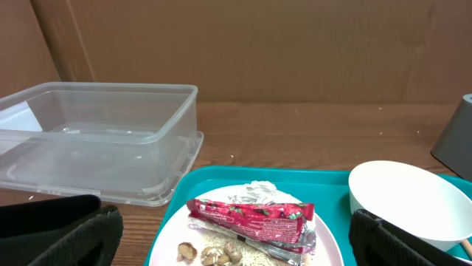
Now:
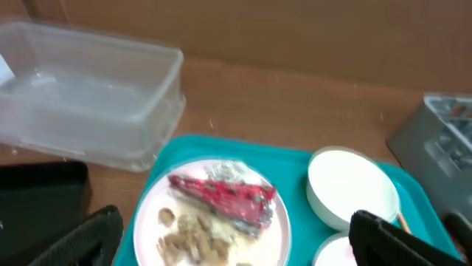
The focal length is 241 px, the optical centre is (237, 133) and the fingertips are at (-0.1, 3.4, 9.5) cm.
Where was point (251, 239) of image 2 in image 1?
out of view
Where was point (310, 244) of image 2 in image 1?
out of view
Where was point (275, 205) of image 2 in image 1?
[316, 226]
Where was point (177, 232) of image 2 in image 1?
out of view
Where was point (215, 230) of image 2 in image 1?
[246, 262]
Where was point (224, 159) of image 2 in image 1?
[249, 182]
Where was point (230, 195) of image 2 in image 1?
[259, 215]
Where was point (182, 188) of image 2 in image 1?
[203, 215]
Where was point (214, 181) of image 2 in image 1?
[239, 203]
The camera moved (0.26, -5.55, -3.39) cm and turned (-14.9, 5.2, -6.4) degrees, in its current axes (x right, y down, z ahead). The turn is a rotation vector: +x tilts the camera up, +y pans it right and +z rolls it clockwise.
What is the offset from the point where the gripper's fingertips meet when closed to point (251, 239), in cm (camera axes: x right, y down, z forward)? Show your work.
Same point in image 1: out of view, so can't triangulate
Depth ≈ 28.8 cm
Right of the camera = (x - centre x) · depth / focal length = (251 - 237) · 28.8 / 241 = 1.7 cm
Down from the camera = (y - centre y) · depth / focal length = (239 - 133) · 28.8 / 241 = 12.7 cm
Offset = (right, down, depth) - fingertips = (1.7, 12.7, 28.8) - (-0.1, 3.4, 9.5) = (1.8, 9.3, 19.3) cm
If I closed now, would that point be between the fingertips? no
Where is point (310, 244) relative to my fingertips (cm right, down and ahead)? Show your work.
Same point in image 1: out of view, so can't triangulate
Depth ≈ 30.3 cm
Right of the camera = (x - centre x) · depth / focal length = (310 - 237) · 30.3 / 241 = 9.2 cm
Down from the camera = (y - centre y) · depth / focal length = (244 - 133) · 30.3 / 241 = 14.0 cm
Offset = (right, down, depth) - fingertips = (9.2, 14.0, 30.3) - (-0.1, 3.4, 9.5) = (9.3, 10.6, 20.8) cm
If I closed now, would that point be between the fingertips? no
